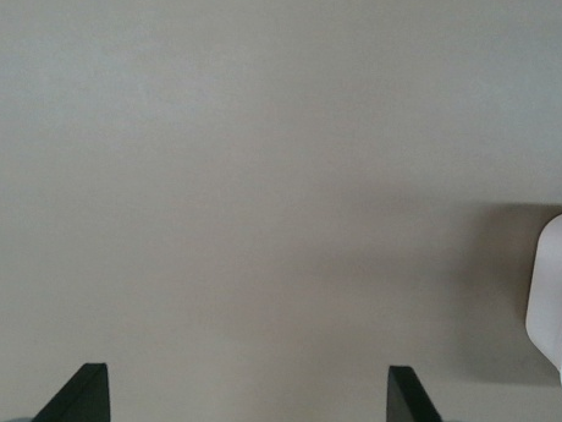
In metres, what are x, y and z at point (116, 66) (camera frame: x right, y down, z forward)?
(-0.206, -0.181, 0.591)

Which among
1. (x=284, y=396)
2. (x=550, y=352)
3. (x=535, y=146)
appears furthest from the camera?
(x=284, y=396)

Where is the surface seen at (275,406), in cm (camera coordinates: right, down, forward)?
(-0.8, 27.6, 66.7)

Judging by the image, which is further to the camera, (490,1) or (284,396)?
(284,396)

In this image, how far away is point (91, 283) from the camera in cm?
63.5

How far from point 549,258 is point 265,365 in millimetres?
389

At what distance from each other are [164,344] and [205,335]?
0.059m

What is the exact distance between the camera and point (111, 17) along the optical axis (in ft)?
1.907

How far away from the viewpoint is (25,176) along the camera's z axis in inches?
24.06

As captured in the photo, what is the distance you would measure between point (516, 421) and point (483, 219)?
302mm

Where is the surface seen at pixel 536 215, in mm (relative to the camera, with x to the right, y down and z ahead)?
(339, 6, 627)

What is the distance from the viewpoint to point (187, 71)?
59.3 cm

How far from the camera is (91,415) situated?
0.450 feet

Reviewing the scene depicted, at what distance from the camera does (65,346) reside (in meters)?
0.649

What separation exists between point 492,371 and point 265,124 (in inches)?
18.29

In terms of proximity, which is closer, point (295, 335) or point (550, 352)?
point (550, 352)

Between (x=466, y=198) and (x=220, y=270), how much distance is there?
1.110 ft

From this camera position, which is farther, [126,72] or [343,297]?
[343,297]

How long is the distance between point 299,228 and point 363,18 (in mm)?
274

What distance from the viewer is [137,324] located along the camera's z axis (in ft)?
2.116

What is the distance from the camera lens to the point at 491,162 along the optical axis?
615 millimetres

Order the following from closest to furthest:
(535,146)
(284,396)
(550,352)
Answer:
(550,352) < (535,146) < (284,396)

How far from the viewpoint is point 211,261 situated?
63.2 centimetres
